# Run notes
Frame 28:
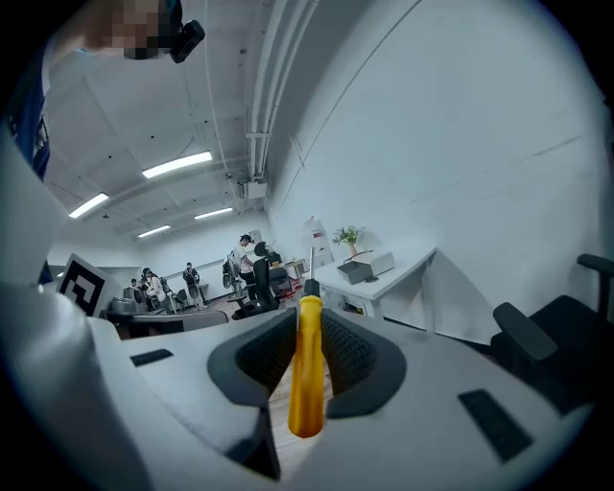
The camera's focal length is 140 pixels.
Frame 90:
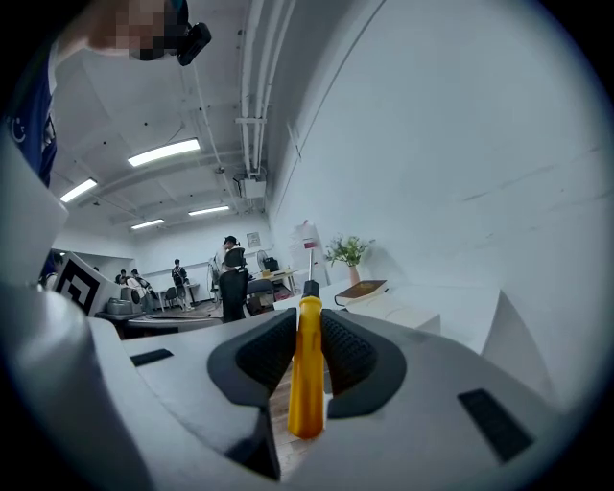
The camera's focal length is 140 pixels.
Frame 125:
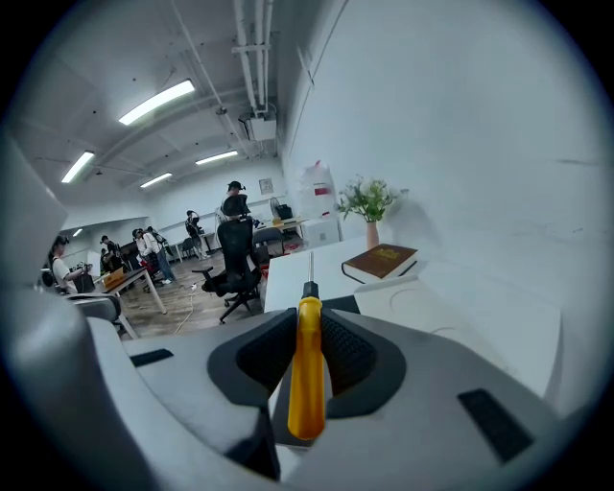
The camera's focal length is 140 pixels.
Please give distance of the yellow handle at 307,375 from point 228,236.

1.28 metres.

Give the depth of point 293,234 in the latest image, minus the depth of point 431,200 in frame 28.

4.39 metres.

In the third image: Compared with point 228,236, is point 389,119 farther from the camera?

No.

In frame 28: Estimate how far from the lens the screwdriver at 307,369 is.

0.08 metres.

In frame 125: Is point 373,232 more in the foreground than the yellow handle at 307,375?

No.

